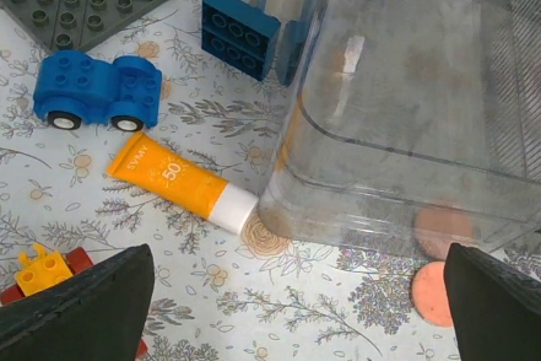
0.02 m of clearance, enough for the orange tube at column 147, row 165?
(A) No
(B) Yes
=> A
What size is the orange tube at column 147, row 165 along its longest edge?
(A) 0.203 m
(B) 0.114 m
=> B
